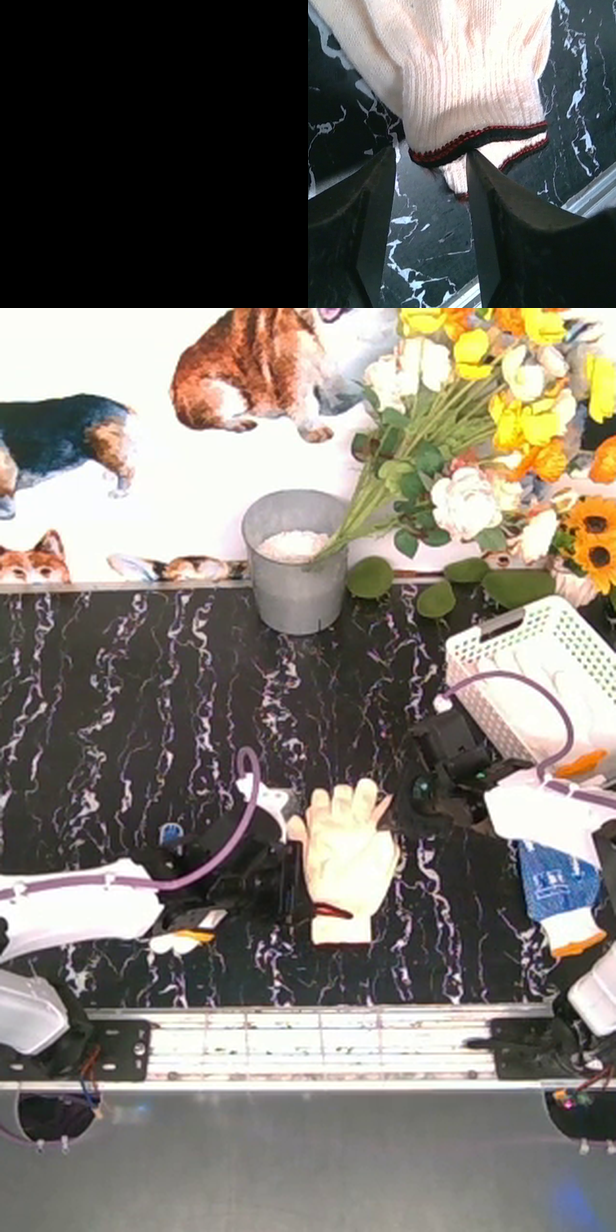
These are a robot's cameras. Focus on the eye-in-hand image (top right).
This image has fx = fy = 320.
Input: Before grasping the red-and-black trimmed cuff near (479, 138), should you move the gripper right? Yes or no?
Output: Yes
